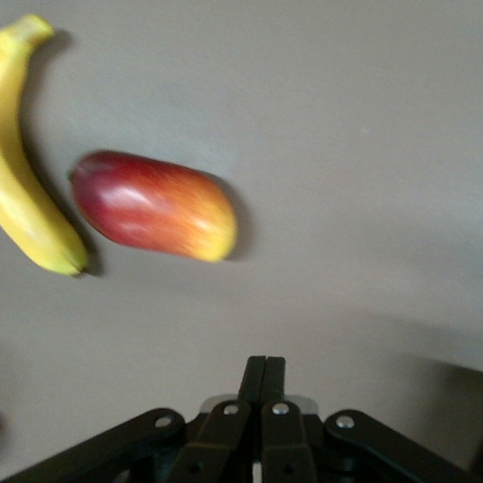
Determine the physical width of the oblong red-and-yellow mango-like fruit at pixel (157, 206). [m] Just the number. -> 0.060
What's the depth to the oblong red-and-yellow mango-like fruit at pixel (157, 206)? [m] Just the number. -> 0.252
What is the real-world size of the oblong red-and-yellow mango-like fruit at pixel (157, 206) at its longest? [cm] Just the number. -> 11.5
